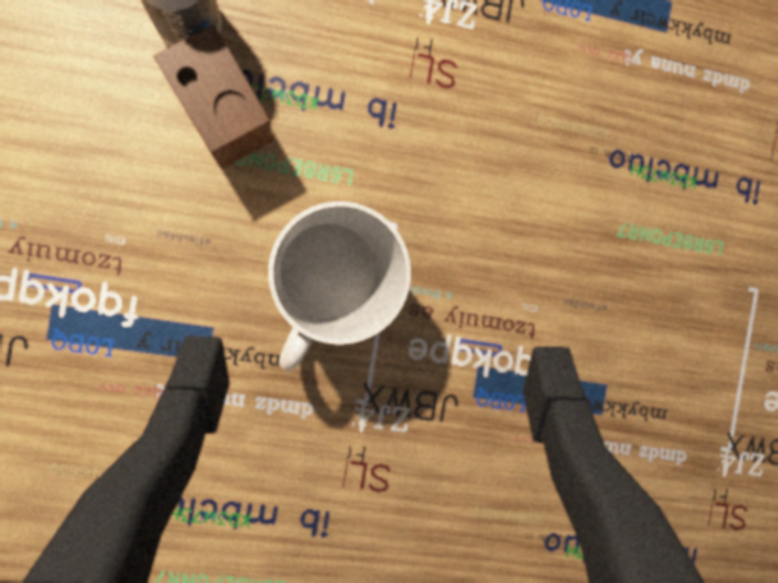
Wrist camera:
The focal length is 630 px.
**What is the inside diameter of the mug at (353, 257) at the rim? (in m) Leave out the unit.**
0.075

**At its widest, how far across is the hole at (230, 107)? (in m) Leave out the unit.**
0.020

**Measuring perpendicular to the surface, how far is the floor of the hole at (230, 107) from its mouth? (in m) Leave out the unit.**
0.004

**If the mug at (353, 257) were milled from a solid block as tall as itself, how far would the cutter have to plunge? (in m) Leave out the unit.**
0.095

